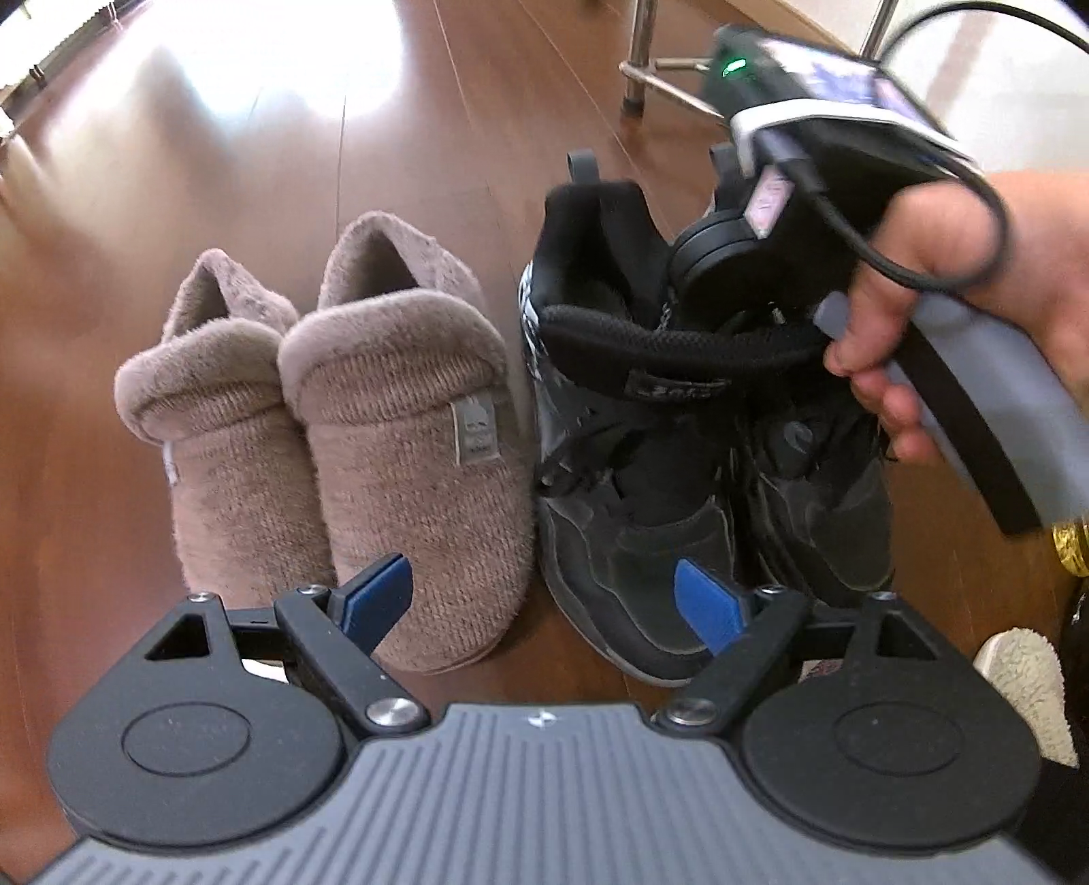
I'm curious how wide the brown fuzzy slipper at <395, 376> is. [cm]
10.8 centimetres or so.
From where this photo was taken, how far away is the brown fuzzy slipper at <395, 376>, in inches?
It's 9.1 inches away.
